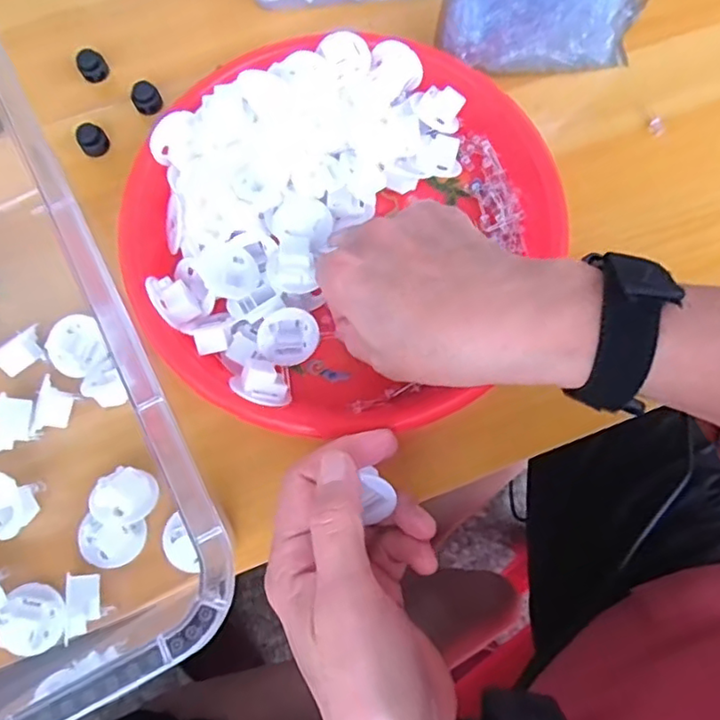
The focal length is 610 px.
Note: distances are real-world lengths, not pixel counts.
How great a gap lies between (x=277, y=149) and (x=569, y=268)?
18.6cm

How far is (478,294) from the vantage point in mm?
232

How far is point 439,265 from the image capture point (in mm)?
246

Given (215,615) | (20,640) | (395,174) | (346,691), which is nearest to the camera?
(215,615)

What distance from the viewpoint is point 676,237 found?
35.8cm

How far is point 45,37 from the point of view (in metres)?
0.393

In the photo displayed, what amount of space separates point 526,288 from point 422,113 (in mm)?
175

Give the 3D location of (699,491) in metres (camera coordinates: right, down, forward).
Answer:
(0.247, 0.096, 0.443)

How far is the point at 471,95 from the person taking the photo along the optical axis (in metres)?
0.364

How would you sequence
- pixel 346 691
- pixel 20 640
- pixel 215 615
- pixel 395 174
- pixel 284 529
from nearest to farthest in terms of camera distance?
pixel 215 615
pixel 346 691
pixel 284 529
pixel 20 640
pixel 395 174

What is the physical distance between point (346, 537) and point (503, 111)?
0.267 meters

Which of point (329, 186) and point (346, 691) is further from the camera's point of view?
point (329, 186)

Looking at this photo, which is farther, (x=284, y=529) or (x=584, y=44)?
(x=584, y=44)

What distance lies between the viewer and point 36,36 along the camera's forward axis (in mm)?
392

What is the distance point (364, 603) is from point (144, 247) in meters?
0.227

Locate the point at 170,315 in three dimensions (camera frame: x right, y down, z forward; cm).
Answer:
(-10.1, -2.4, 32.2)

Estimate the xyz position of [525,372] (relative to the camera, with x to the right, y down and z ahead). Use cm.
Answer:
(6.3, 0.5, 23.0)

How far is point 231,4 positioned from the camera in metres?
0.411

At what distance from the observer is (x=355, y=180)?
34.4 cm

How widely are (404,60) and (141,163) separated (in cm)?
16.4

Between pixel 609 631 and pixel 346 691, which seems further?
pixel 609 631

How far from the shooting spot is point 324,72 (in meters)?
0.346

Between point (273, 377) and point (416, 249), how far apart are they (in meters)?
0.103
